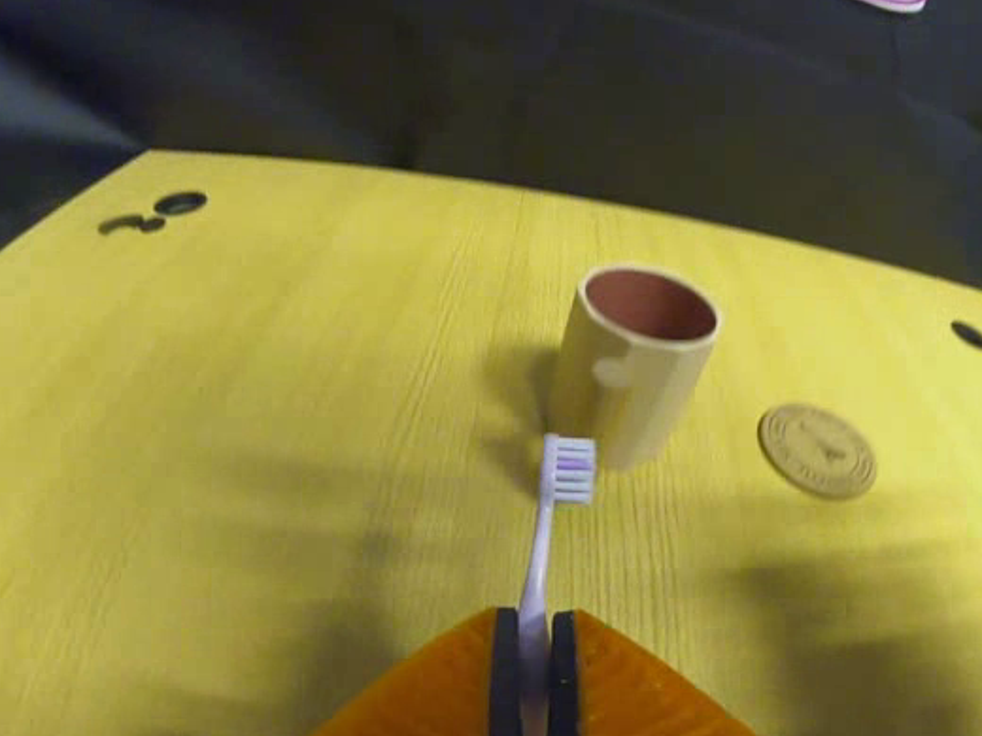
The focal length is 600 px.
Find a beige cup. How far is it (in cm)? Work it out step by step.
Position in the image: (648, 372)
Edge pixels: (565, 335), (688, 397)
Size in pixels = √((688 − 565)² + (397 − 335)²) = 138 px
Actual size ≈ 7.2 cm
Distance = focal length × actual size ÷ size in pixels = 600 × 7.2 ÷ 138 = 31.3 cm
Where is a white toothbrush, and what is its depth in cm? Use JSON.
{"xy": [565, 485], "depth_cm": 16.9}
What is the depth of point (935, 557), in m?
0.306
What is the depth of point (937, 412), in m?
0.430
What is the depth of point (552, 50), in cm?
46.7
